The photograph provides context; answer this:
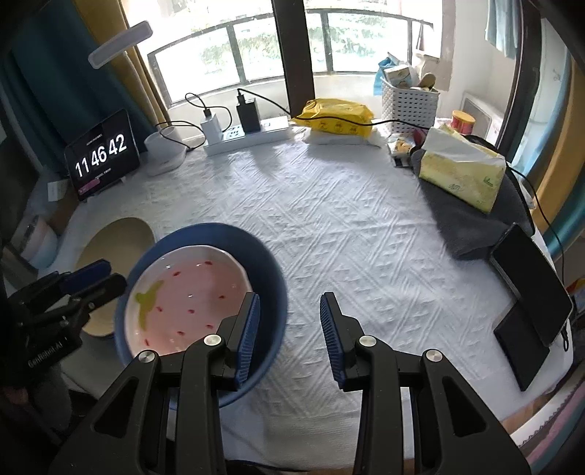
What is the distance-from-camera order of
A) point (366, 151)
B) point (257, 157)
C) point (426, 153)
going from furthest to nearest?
point (257, 157) → point (366, 151) → point (426, 153)

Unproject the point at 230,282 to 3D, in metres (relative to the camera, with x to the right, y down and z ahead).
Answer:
(-0.046, 0.035, 0.171)

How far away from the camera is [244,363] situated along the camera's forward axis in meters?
0.07

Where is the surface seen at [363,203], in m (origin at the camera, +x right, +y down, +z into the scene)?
(0.104, -0.049, 0.298)

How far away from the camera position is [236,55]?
1.37 m

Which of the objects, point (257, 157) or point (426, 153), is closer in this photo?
point (426, 153)

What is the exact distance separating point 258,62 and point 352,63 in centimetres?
80.5

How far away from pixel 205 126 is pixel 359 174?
31.1 centimetres

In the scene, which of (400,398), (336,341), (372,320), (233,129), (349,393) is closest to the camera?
(400,398)

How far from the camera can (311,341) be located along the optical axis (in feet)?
0.67

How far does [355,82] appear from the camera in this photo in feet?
4.82

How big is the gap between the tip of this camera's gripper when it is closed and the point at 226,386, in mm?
71

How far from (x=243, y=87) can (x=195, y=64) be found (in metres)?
0.51

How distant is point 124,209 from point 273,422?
466 millimetres

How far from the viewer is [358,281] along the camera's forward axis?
9.20 inches

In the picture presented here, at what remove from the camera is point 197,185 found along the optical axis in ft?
1.27

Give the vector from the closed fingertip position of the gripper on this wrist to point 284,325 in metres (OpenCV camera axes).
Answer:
(-0.004, 0.019, 0.009)

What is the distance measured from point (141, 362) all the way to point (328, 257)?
0.736 ft

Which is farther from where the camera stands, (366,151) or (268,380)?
(366,151)

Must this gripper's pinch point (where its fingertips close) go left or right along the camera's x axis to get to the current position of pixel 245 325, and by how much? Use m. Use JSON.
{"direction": "left", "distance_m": 0.019}

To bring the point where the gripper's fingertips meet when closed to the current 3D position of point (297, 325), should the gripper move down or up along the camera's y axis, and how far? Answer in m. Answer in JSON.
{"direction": "down", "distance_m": 0.051}

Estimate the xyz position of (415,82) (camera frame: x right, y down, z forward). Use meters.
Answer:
(0.243, -0.301, 0.301)

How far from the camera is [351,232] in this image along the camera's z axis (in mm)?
273

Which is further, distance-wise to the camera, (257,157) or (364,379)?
(257,157)

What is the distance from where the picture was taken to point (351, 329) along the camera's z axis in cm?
8.7

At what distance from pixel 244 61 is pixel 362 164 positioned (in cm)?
180.3

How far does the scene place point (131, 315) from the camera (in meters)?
0.15
